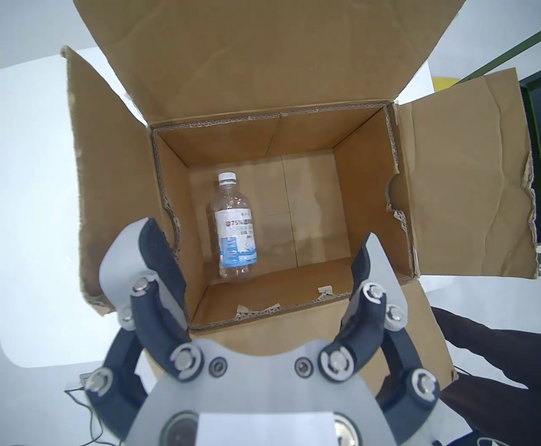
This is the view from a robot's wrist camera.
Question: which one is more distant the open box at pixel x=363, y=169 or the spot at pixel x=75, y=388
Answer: the spot at pixel x=75, y=388

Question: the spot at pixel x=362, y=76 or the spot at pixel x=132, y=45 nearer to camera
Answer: the spot at pixel x=132, y=45

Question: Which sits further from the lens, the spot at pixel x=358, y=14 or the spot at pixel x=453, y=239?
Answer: the spot at pixel x=453, y=239

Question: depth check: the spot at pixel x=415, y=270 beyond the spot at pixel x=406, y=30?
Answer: yep

